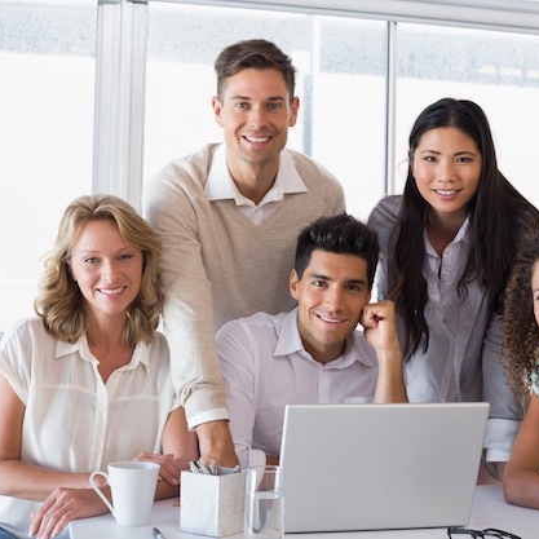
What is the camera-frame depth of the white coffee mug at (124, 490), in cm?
155.4
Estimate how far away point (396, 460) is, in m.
1.50
